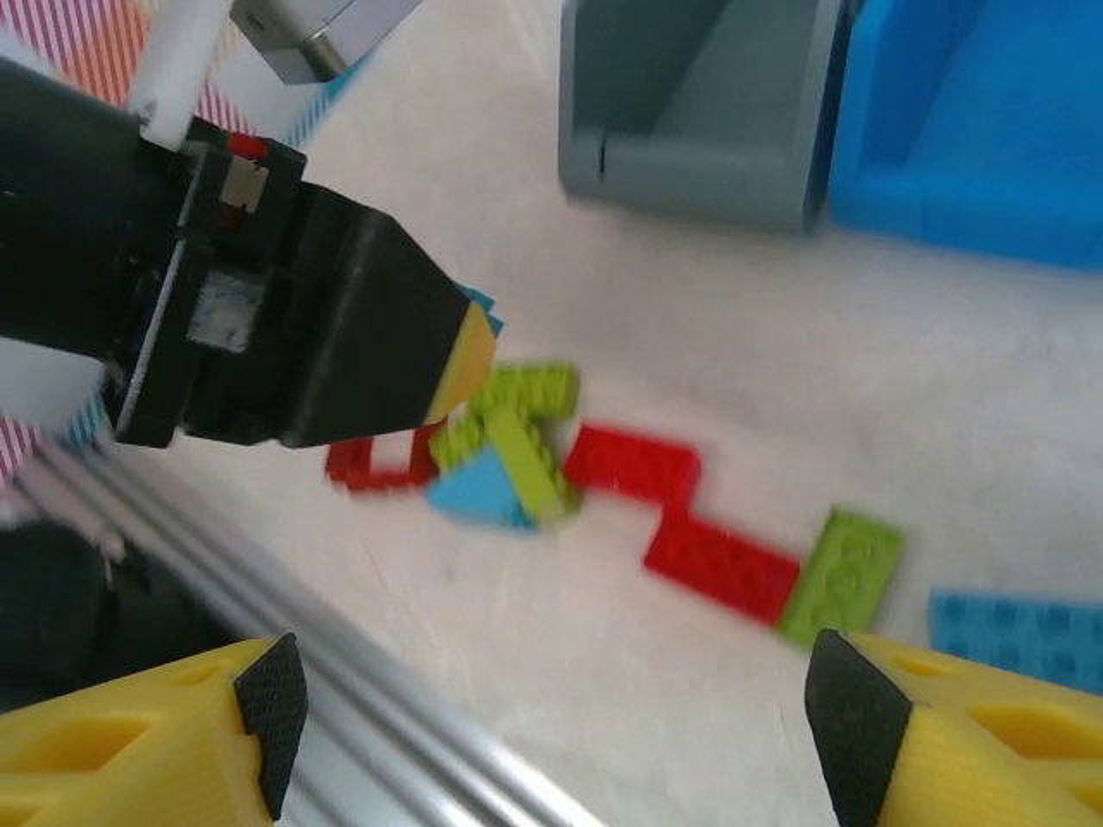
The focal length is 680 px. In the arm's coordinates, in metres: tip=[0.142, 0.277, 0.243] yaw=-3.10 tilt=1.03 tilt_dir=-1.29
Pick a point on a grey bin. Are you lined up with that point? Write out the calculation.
Grey bin: pixel (698, 105)
Going straight down, the gripper lands at: (768, 759)
Gap right in the picture ≈ 0.023 m, ignoring height (the point only appears left of the landing spot because of the viewpoint)
Gap up in the picture ≈ 0.392 m
Picture right, in the arm's axes = (cos(yaw), sin(yaw)) = (cos(-3.10), sin(-3.10)) = (-0.999, -0.042)
Picture up, in the arm's axes = (-sin(yaw), cos(yaw)) = (0.042, -0.999)
Move = gap right · picture right + gap up · picture up = 0.023 · (-0.999, -0.042) + 0.392 · (0.042, -0.999) = (-0.007, -0.393) m
Target = tip + move = (0.142, 0.277) + (-0.007, -0.393) = (0.135, -0.116) m
Distance to move = √((-0.007)² + (-0.393)²) = 0.393 m
Lined up (within 0.02 m)? 0.393 ≥ 0.02, so no
